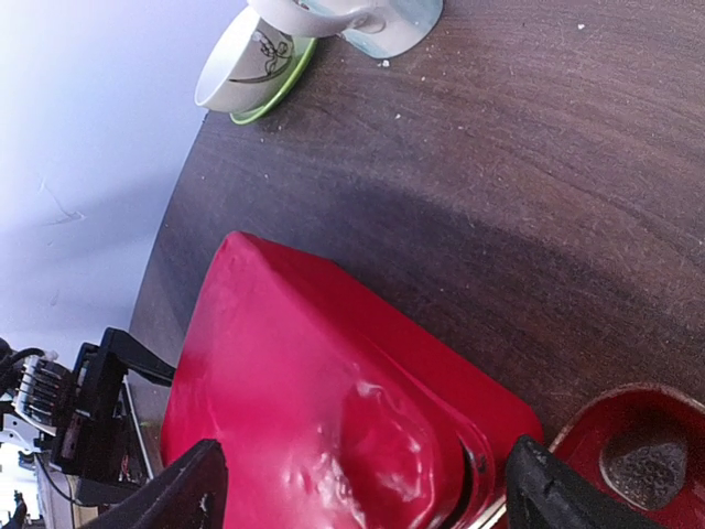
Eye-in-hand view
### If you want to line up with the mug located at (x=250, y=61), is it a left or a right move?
Left

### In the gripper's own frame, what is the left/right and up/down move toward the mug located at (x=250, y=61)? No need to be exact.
Left 4 inches, up 5 inches

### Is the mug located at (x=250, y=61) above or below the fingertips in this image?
Above

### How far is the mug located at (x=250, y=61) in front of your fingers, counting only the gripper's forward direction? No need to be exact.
10 inches

